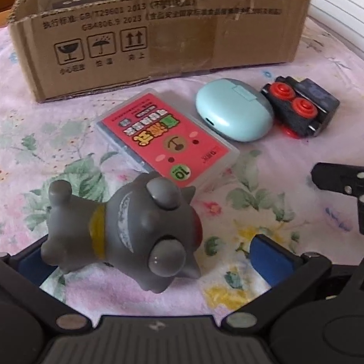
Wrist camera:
what is distance between the cardboard box at (160, 48) and the mint oval case at (232, 110)
Give it in centimetres. about 7.5 cm
Please report the distance between the lens and the grey toy at (129, 230). Give it in centimetres. about 11.0 cm
For this image, is the camera closer to the black block toy at (301, 106) or not, when compared with the spot at pixel (333, 0)? yes
The spot at pixel (102, 254) and the mint oval case at (232, 110): which is further from the camera? the mint oval case at (232, 110)
